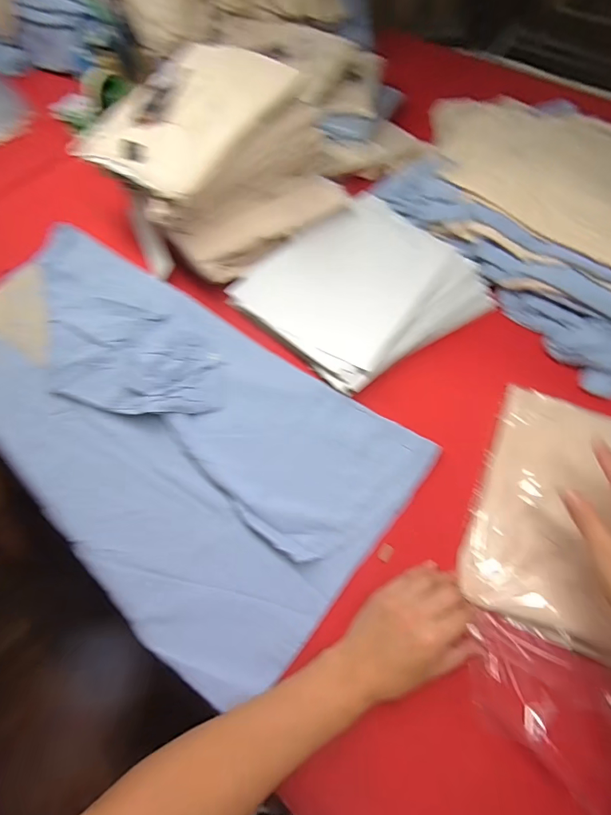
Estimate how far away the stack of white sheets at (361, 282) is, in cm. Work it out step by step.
Opposite edges: (229, 289), (493, 304)
Actual size: about 37.4 cm
Apparent size = sqrt((493 - 229)^2 + (304 - 289)^2) = 264 px
Focal length: about 400 px
Depth = focal length * actual size / apparent size = 400 * 37.4 / 264 = 56.7 cm
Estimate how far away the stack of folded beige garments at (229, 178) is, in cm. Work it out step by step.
Opposite edges: (144, 220), (310, 75)
Actual size: about 31.6 cm
Apparent size = sqrt((310 - 144)^2 + (220 - 75)^2) = 220 px
Depth = focal length * actual size / apparent size = 400 * 31.6 / 220 = 57.5 cm
